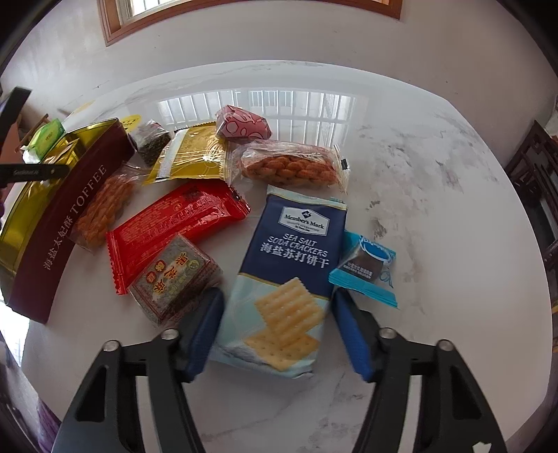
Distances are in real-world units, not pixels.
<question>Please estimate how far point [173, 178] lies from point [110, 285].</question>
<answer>97 mm</answer>
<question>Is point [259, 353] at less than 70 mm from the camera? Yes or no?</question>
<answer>no</answer>
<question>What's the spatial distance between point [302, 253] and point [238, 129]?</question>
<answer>119 mm</answer>
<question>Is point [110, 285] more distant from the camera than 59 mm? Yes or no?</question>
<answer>yes</answer>
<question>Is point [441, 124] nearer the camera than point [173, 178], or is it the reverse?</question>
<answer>point [173, 178]</answer>
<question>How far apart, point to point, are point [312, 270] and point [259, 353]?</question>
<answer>50 mm</answer>
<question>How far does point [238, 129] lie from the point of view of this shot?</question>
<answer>162 mm</answer>
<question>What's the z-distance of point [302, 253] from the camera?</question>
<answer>115 mm</answer>
